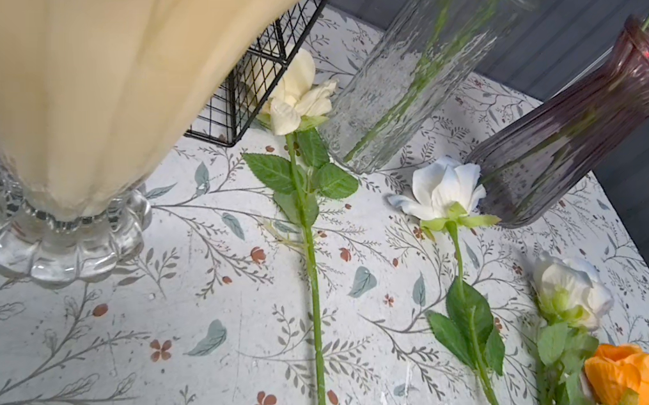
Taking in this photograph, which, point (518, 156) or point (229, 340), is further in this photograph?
point (518, 156)

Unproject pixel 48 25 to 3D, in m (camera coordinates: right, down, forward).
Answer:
(-0.072, -0.043, 0.112)

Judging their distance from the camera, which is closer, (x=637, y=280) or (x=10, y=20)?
(x=10, y=20)

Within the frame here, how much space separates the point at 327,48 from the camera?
492 millimetres

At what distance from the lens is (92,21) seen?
111 millimetres

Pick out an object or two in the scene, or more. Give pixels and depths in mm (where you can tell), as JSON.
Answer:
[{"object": "purple vase", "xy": [576, 129], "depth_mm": 416}, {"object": "clear vase", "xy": [437, 49]}, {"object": "pale yellow vase", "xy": [90, 23], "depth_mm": 112}]

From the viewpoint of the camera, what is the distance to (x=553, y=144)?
43.1 centimetres

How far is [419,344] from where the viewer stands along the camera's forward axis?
343mm

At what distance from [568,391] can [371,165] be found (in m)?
0.24

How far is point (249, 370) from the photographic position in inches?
10.41

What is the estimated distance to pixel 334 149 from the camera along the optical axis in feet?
1.31

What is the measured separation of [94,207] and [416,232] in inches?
11.13

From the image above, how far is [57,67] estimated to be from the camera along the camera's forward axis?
0.12m

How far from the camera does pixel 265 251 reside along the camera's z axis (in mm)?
313

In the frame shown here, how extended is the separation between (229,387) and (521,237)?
388 mm

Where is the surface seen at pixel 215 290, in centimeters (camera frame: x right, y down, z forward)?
(-7.0, 5.3, 27.9)

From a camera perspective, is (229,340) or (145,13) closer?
(145,13)

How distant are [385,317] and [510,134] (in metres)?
0.26
